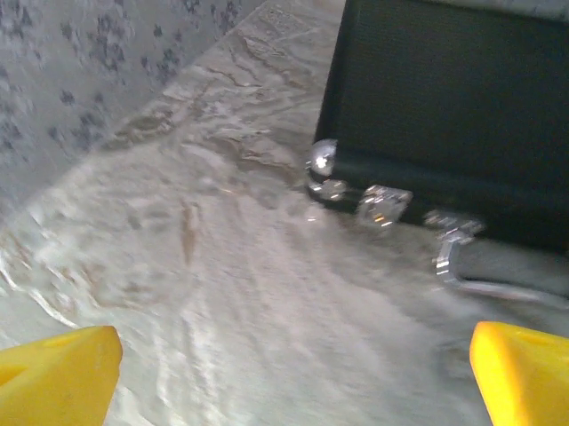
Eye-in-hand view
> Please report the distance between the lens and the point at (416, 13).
0.285 m
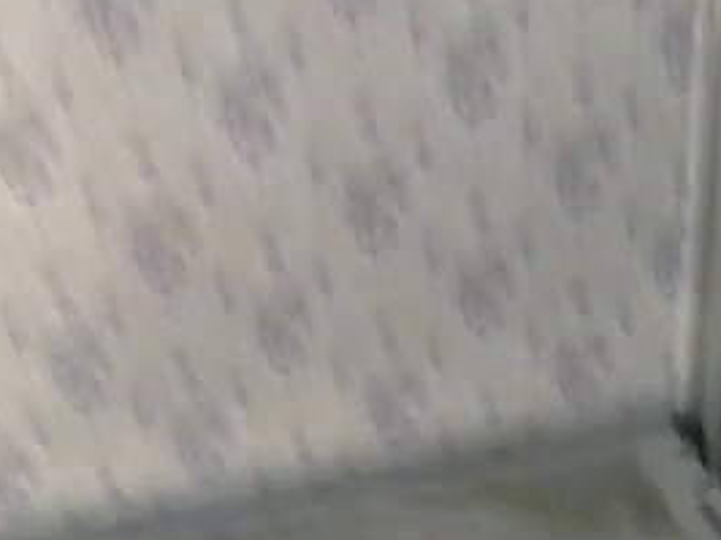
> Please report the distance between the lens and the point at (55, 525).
0.618 m
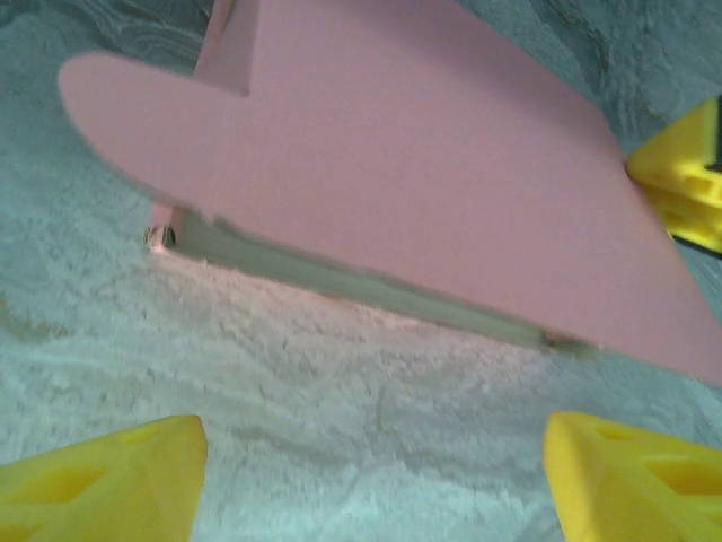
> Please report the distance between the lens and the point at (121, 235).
0.137 m
